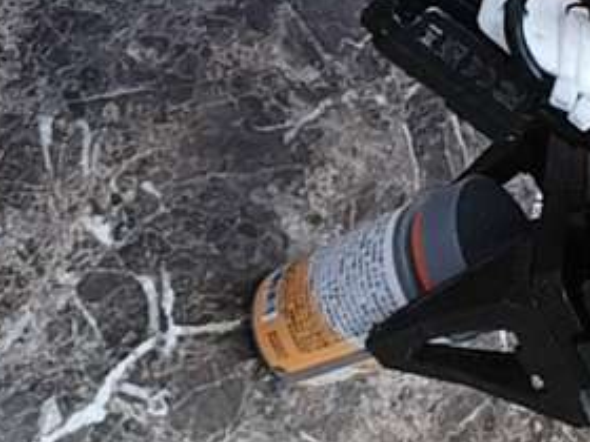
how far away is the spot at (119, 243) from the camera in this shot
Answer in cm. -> 27.4
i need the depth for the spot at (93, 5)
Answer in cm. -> 30.5
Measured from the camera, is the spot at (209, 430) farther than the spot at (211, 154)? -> no
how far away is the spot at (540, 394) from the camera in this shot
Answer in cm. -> 21.1
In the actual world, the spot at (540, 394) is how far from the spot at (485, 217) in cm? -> 5.9
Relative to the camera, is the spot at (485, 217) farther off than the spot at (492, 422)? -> no
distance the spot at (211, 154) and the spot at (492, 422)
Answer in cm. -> 20.7
